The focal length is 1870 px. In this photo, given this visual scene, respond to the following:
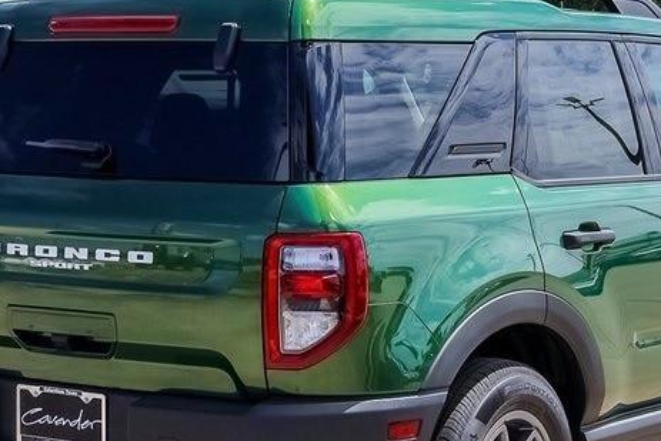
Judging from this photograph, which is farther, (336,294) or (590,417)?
(590,417)

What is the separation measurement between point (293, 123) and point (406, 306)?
1.93ft

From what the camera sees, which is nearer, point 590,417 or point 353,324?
point 353,324

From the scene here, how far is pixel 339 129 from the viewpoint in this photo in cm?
520

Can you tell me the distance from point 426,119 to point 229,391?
3.35ft

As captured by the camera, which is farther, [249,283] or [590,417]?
[590,417]

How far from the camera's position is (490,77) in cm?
576

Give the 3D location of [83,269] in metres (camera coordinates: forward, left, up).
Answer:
(5.31, 0.70, -0.14)

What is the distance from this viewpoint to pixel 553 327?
5.67 metres

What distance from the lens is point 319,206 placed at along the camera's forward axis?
16.5ft

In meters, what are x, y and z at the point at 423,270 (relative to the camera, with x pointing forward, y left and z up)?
(5.20, -0.26, -0.14)

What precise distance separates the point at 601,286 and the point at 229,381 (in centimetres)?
140

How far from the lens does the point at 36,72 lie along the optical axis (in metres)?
5.70

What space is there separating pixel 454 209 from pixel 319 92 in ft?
1.76

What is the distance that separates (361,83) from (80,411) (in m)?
1.23

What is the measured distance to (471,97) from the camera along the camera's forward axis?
568cm

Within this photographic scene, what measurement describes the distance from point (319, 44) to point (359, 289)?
0.72 metres

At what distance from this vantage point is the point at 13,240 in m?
5.45

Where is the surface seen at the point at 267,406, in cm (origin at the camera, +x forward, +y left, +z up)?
(505, 17, -50)

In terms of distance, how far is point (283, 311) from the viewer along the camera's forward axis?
502 centimetres

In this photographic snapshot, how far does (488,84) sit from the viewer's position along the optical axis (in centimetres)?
575
